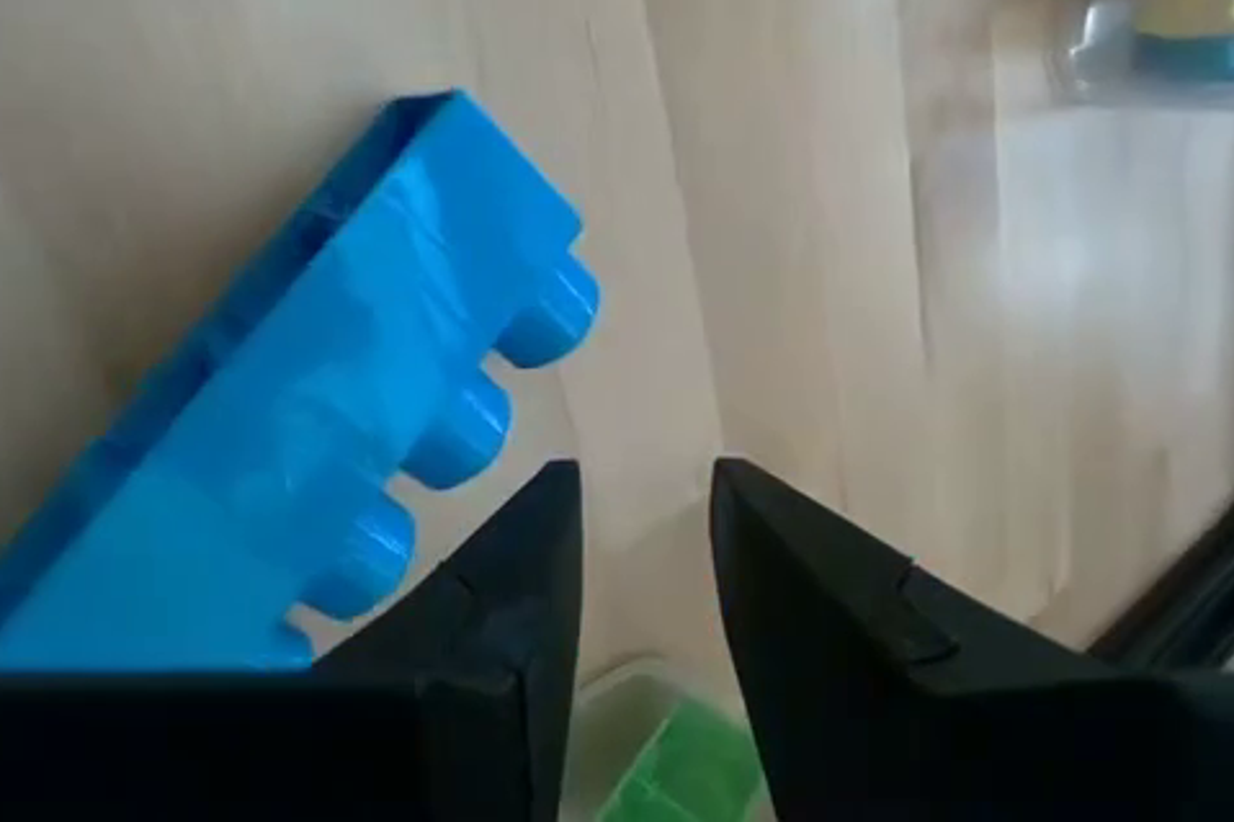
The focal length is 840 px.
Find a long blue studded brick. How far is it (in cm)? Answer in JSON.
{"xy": [215, 521], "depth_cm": 14.7}
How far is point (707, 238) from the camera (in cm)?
23.7
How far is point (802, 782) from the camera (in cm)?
8.4
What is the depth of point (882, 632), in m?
0.065
